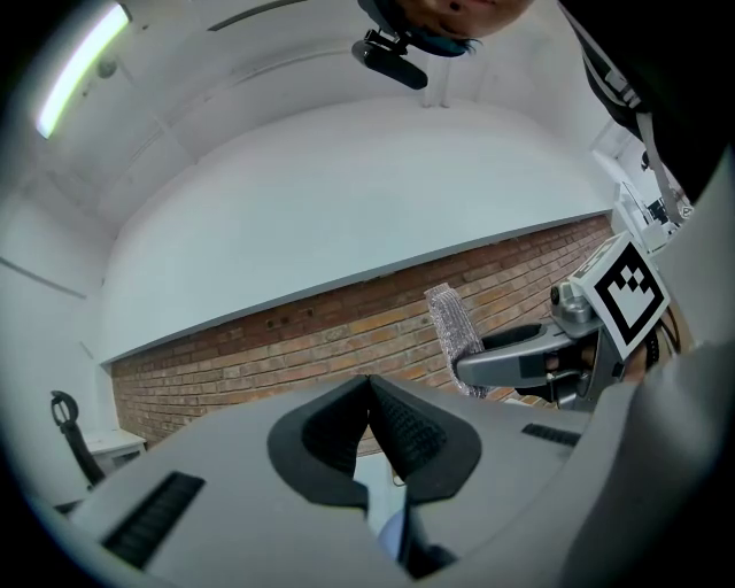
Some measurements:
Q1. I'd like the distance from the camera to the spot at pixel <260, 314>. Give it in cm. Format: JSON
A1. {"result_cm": 73.7}

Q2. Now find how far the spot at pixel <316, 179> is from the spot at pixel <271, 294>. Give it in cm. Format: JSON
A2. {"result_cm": 65.3}

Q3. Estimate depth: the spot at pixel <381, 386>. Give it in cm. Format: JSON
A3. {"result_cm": 9.1}

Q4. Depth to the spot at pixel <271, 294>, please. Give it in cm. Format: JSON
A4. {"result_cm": 61.6}

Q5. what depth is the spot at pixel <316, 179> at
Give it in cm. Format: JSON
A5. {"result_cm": 81.9}

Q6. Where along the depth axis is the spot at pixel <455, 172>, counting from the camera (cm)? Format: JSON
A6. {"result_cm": 80.0}

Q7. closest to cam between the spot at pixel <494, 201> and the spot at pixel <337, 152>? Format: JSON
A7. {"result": "spot at pixel <494, 201>"}

